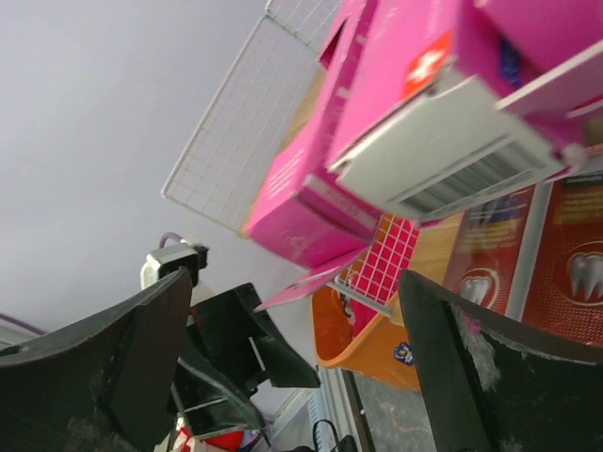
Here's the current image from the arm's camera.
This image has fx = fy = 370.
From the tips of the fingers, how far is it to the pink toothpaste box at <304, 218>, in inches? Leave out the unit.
1.8
